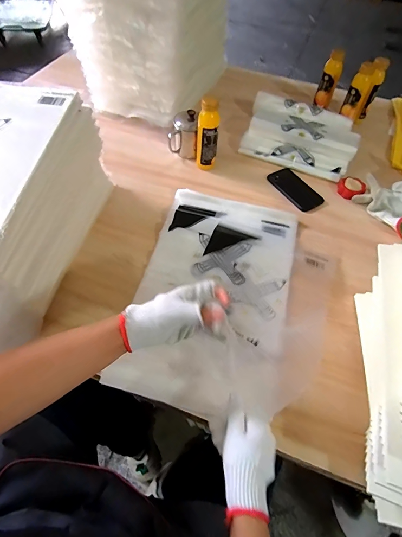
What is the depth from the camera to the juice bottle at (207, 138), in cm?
77.9
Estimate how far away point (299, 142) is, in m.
0.849
